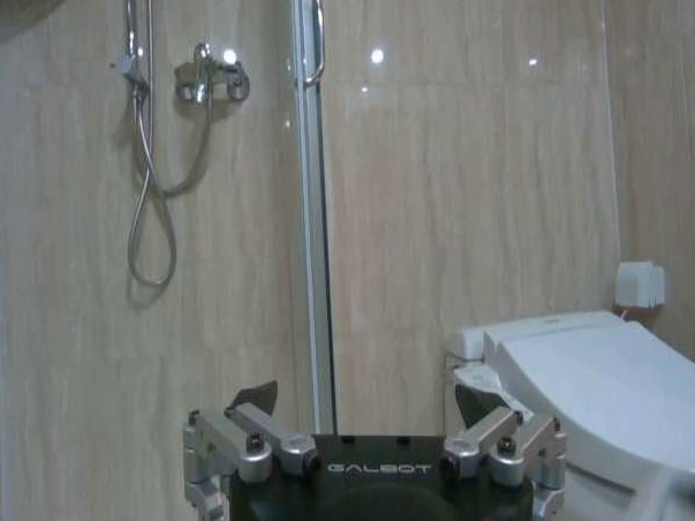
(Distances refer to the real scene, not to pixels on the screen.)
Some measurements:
The direct distance between the spot at pixel (84, 195) and the spot at pixel (89, 40) works out to 33.5 centimeters.
Measured from the camera, the spot at pixel (129, 213) is 106.0 centimeters away.
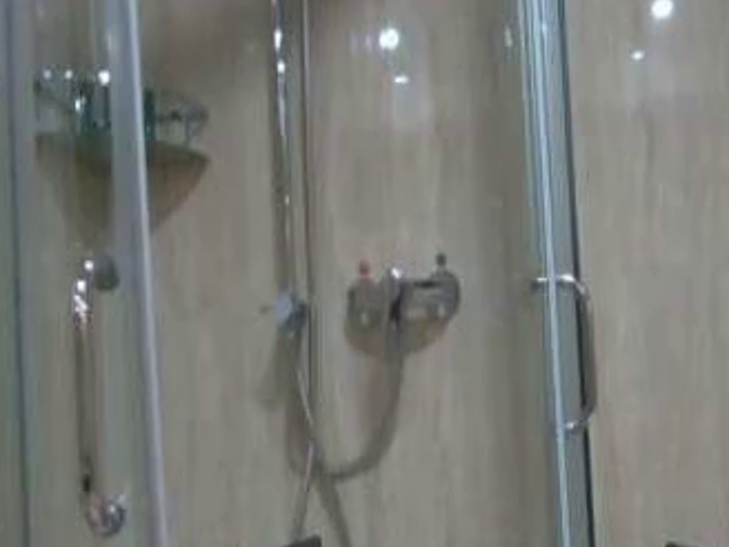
The direct distance between the spot at pixel (434, 350) and the spot at pixel (187, 428) works out to 47.5 centimeters.
Measured from the camera, the spot at pixel (552, 156) is 94.8 centimeters away.
